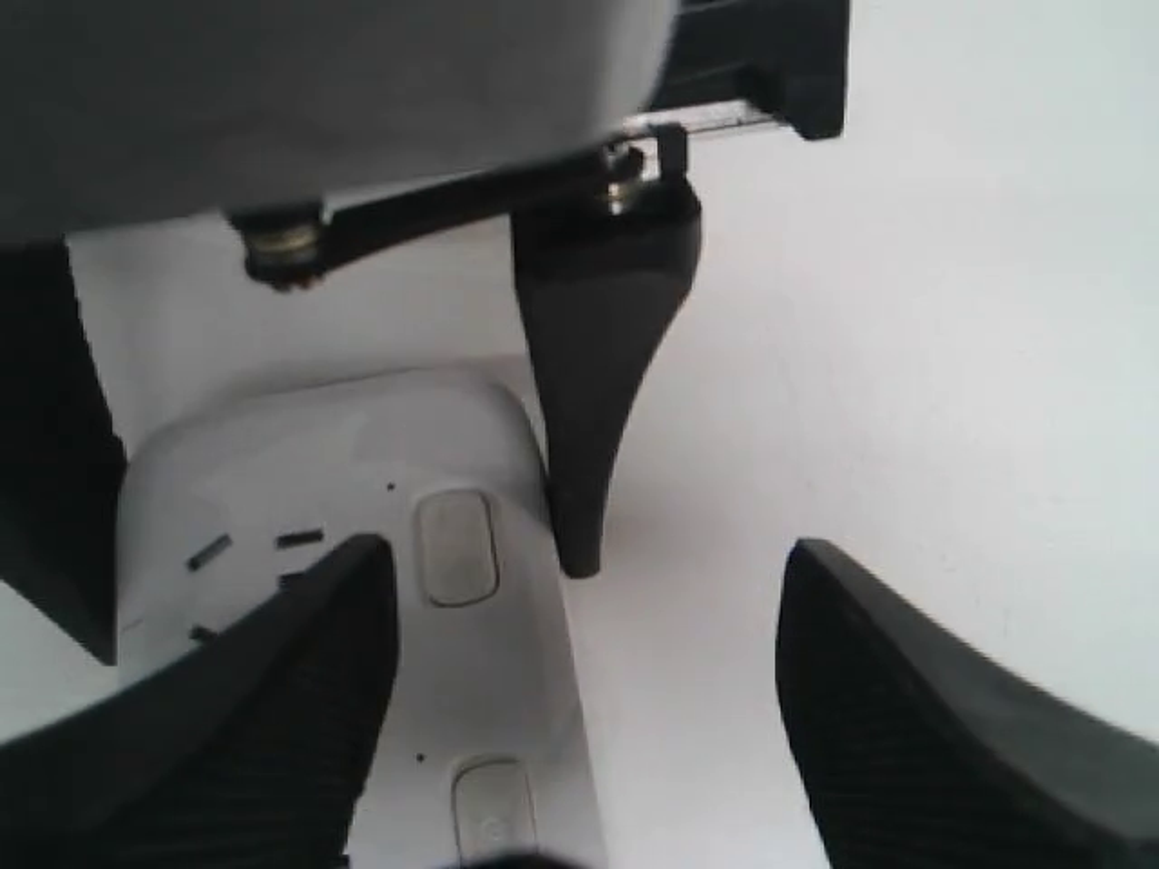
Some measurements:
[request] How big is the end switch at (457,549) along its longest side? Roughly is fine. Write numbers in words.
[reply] two centimetres
